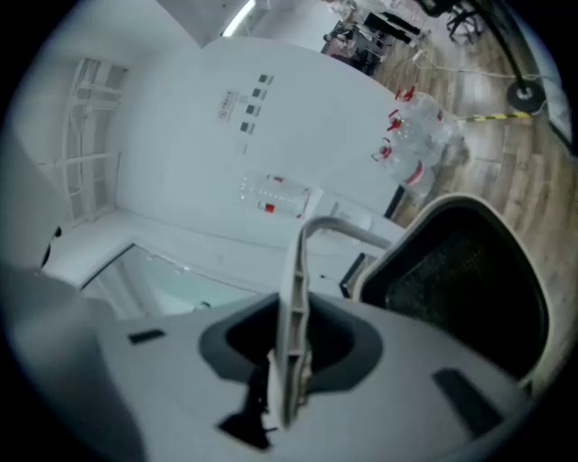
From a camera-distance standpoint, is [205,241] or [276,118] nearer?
[276,118]

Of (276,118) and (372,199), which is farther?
(372,199)

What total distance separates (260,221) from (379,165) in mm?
1045

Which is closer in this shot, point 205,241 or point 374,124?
point 374,124

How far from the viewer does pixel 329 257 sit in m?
1.257

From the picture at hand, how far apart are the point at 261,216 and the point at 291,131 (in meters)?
0.675

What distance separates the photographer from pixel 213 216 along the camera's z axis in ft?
3.424

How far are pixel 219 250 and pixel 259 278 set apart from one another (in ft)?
1.535

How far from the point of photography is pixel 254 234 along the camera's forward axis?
1146 millimetres

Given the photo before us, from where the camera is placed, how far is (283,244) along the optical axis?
1218mm

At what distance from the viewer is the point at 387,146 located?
2.367 feet

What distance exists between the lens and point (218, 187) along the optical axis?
95.2cm

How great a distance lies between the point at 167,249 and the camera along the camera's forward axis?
104.7cm

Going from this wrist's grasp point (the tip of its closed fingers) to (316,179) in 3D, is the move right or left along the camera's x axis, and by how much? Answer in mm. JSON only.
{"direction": "right", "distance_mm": 207}

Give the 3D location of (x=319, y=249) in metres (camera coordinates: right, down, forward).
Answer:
(0.261, 0.190, 1.209)

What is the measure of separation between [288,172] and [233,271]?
1009 millimetres

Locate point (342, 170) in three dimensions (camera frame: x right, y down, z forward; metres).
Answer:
(0.408, -0.449, 0.980)

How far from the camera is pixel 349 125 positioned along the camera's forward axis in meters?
0.832

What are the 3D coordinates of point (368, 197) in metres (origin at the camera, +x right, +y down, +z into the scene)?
(0.668, -0.270, 1.067)

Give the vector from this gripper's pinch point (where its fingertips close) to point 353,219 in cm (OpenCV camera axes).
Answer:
(40.2, -10.8, 70.0)

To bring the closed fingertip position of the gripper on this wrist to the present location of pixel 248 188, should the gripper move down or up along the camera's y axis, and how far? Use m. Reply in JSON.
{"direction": "up", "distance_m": 0.357}

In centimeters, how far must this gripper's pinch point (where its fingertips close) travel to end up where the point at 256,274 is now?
125.8

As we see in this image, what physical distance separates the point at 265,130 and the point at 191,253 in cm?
121.1

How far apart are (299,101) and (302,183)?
0.603 metres

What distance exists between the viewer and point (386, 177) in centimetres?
98.6
